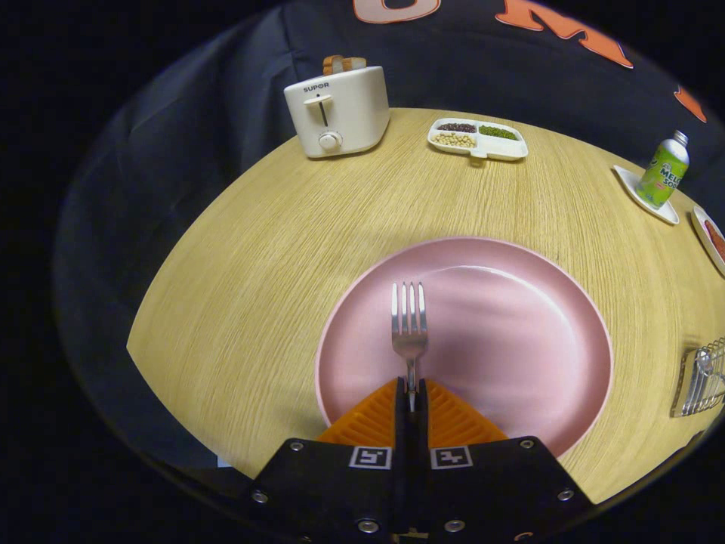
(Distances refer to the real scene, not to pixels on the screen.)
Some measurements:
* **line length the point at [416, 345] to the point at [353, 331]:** 5 cm
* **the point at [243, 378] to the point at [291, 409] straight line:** 6 cm
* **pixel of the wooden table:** [248, 264]
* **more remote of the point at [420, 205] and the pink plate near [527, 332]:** The point at [420, 205]
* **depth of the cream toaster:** 26 cm
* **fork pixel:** [409, 326]
